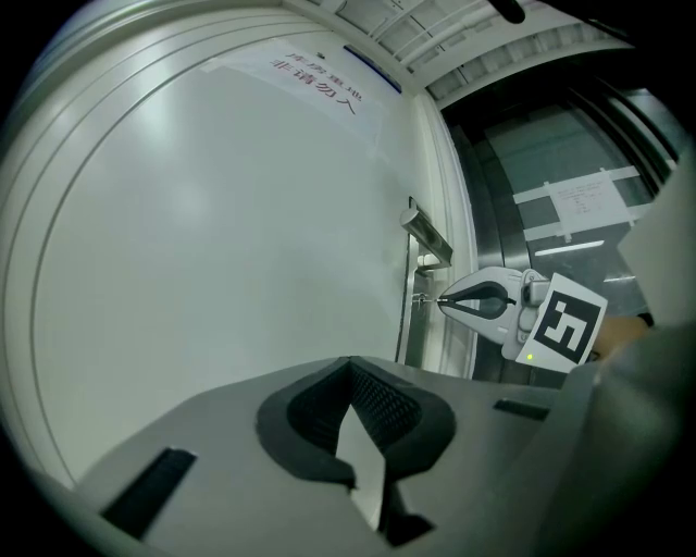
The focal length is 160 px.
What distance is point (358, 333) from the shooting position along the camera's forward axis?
0.187 meters

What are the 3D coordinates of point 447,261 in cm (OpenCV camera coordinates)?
(15.0, -2.3, 22.3)

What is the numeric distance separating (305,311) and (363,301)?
0.075 meters

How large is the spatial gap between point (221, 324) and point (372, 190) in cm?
24.7

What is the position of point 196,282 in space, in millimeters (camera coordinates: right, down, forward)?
(-117, 4, 100)

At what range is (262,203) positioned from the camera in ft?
0.446

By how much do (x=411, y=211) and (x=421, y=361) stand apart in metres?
0.242

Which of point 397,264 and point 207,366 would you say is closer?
point 207,366

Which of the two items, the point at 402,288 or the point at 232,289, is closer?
the point at 232,289

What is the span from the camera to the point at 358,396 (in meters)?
0.091

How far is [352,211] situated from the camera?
0.201m

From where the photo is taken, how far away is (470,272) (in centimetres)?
32.0

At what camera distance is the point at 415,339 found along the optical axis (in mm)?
243

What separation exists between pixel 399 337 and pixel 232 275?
225mm

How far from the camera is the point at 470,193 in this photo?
548mm

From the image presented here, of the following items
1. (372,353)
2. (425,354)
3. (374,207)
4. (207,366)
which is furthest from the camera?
(425,354)

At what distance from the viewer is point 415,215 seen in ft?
0.526

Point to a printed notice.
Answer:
(318, 79)
